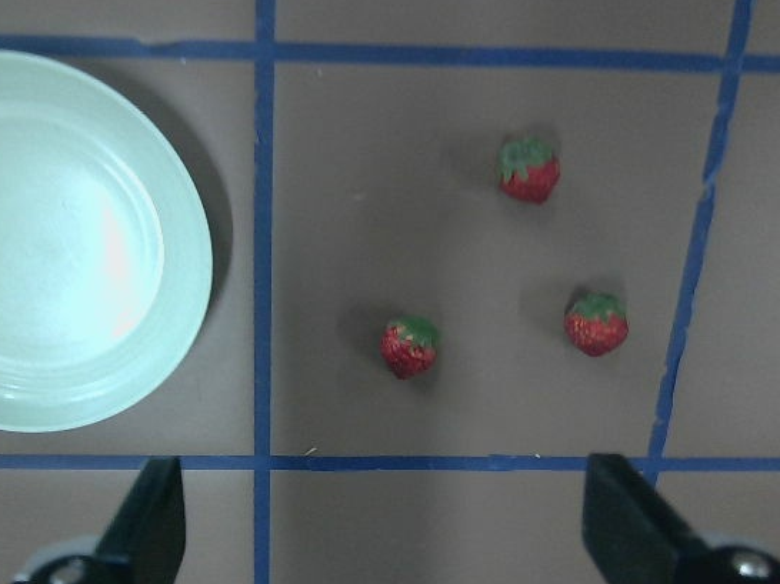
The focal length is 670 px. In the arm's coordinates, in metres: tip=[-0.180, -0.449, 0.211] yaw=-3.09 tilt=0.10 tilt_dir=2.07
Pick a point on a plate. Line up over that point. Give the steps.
Plate: pixel (39, 244)
Where the gripper would land: (347, 266)
Error right in the image ≈ -0.162 m
Error up in the image ≈ 0.017 m
Image right, in the arm's axes = (cos(yaw), sin(yaw)) = (cos(-3.09), sin(-3.09)) = (-0.999, -0.052)
Image up, in the arm's axes = (-sin(yaw), cos(yaw)) = (0.052, -0.999)
Move = error right × image right + error up × image up = -0.162 × (-0.999, -0.052) + 0.017 × (0.052, -0.999) = (0.163, -0.009) m
New position = tip + move = (-0.180, -0.449) + (0.163, -0.009) = (-0.017, -0.458) m
Distance to move = √(0.163² + (-0.009)²) = 0.163 m
Lined up before the move (within 0.02 m)? 0.163 ≥ 0.02, so no
